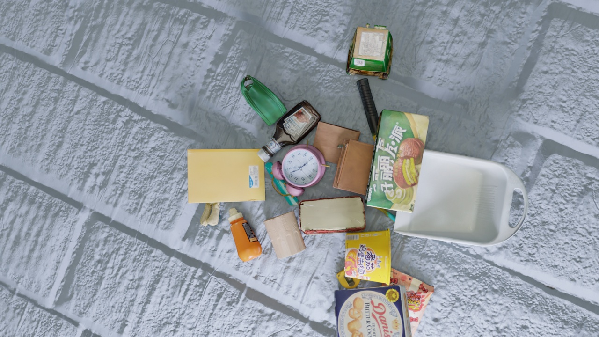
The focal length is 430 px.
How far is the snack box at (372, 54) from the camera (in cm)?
109.7
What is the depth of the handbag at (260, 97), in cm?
112.7
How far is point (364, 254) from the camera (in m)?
1.014
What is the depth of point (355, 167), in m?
1.079
